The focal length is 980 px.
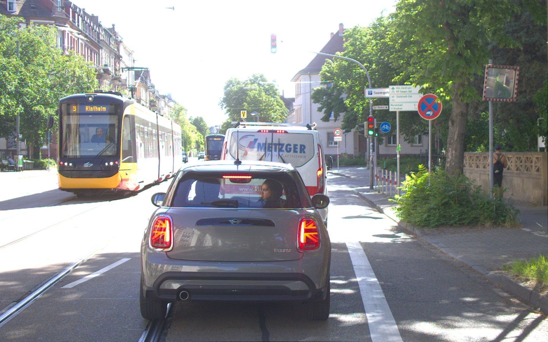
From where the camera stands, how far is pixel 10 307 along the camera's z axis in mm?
9721

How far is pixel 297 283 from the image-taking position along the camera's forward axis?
27.0 ft

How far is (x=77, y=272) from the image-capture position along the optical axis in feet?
41.2

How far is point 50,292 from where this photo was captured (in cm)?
1072

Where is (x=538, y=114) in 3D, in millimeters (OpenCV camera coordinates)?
(7674, -1509, 28220)

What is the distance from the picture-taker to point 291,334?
8228 millimetres

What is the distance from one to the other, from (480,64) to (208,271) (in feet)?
45.0

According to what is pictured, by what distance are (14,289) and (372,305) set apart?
3972 mm

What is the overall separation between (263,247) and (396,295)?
2991 mm

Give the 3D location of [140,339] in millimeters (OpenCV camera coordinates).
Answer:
(-1084, 1404, 8033)

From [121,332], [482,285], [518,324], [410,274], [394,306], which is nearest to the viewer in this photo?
[121,332]

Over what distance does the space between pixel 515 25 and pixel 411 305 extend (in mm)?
14138

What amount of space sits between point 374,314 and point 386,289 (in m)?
1.93

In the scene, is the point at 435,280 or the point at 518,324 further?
the point at 435,280

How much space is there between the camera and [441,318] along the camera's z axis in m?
9.51

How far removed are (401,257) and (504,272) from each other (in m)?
2.33

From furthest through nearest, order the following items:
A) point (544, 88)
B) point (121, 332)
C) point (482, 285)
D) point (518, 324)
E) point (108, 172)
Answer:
1. point (108, 172)
2. point (544, 88)
3. point (482, 285)
4. point (518, 324)
5. point (121, 332)

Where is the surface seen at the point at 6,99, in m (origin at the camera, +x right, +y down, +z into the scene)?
(-18.22, -4.67, 67.07)

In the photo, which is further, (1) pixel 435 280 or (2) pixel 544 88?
(2) pixel 544 88

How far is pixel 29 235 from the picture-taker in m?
18.0

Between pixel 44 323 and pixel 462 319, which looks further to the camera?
pixel 462 319

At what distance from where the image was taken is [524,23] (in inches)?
983

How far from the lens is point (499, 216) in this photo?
19641mm
